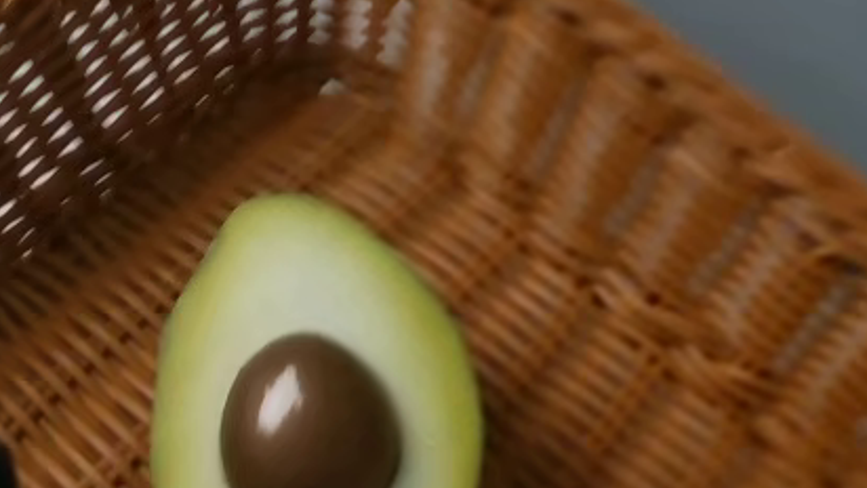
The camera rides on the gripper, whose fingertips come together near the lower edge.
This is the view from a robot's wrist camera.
how much to nudge the hand left or right for the avocado
a. 28 millimetres to the left
b. 28 millimetres to the right
a.
how far is the avocado in front of gripper along the direction its pointing
a. 94 millimetres
b. 137 millimetres
a.
